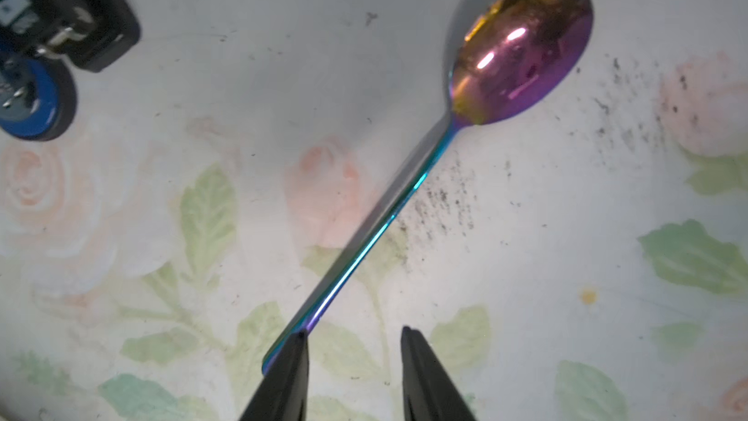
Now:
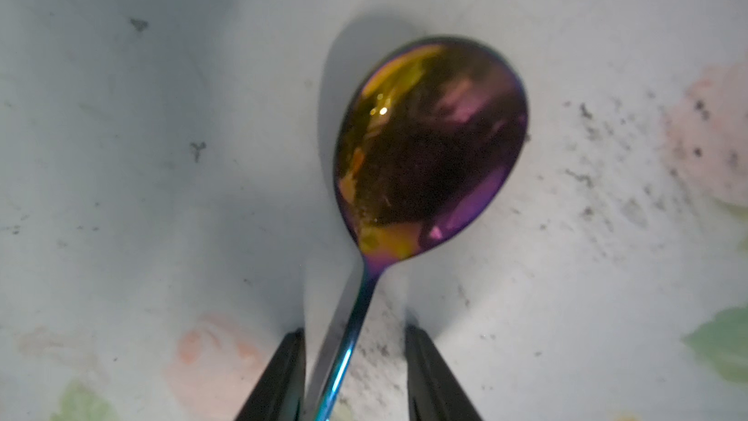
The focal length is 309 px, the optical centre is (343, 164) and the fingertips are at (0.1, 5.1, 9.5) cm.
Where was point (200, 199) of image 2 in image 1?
[358, 52]
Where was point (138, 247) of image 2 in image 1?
[303, 74]
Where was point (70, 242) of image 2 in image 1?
[257, 57]
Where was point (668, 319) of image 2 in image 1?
[632, 221]
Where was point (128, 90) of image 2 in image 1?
out of view
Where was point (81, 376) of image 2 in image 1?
[222, 162]
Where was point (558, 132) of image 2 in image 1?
[597, 72]
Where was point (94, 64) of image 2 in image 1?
out of view
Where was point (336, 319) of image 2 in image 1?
[415, 155]
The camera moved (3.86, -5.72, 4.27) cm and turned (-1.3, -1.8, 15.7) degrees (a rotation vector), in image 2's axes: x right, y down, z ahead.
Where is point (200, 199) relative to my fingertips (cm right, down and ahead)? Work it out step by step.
Same point in image 1: (358, 52)
Lens distortion: small, but non-square pixels can throw off triangulation
Depth ≈ 8.8 cm
Right of the camera = (x − centre x) × depth ÷ focal length = (200 − 343) × 8.8 ÷ 309 = -4.1 cm
Down from the camera = (y − centre y) × depth ÷ focal length = (199 − 164) × 8.8 ÷ 309 = 1.0 cm
From the fingertips = (right, down, depth) − fingertips = (-4.1, 1.0, 8.8) − (0.1, 5.1, 9.5) = (-4.2, -4.1, -0.7) cm
If I closed now, would that point be between the fingertips? no
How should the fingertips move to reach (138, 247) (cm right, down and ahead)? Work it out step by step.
Same point in image 1: (303, 74)
Lens distortion: small, but non-square pixels can throw off triangulation
Depth ≈ 9.2 cm
Right of the camera ≈ -6.2 cm
Down from the camera ≈ 2.3 cm
From the fingertips = (right, down, depth) − fingertips = (-6.2, 2.3, 9.2) − (0.1, 5.1, 9.5) = (-6.3, -2.8, -0.3) cm
If I closed now, would that point be between the fingertips? no
